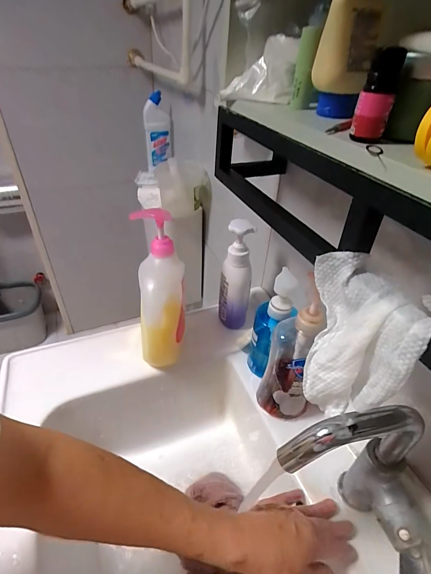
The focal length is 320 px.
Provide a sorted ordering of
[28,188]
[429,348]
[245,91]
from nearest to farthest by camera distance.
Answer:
[429,348] → [245,91] → [28,188]

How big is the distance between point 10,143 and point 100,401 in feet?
3.414

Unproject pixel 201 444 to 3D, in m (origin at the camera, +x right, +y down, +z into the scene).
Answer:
(-0.025, 0.282, 0.575)

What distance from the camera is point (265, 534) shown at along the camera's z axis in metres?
0.313

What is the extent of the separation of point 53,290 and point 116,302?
33.6 centimetres

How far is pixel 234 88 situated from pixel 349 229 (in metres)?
0.251

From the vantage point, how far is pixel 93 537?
0.274 meters

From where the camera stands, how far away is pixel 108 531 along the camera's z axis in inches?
10.71

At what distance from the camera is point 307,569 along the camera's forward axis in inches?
12.47

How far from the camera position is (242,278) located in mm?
578

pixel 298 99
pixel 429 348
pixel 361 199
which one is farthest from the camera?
pixel 298 99

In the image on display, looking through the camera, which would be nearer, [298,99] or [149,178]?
[298,99]

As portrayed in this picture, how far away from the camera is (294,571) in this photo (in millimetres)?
304

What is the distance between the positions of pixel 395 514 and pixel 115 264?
1.630 m

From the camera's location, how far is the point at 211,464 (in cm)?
55.4

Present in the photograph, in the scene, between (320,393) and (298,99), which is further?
(298,99)

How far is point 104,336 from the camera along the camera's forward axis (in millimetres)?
591

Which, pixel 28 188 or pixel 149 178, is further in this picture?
pixel 28 188

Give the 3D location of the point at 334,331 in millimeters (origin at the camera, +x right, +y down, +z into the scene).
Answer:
(108, 41, 295)

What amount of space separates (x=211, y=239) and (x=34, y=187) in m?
0.797

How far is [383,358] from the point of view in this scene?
9.49 inches

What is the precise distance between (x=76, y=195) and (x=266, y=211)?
118.4 centimetres

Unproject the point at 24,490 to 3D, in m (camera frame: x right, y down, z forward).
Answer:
(-0.148, 0.158, 0.249)
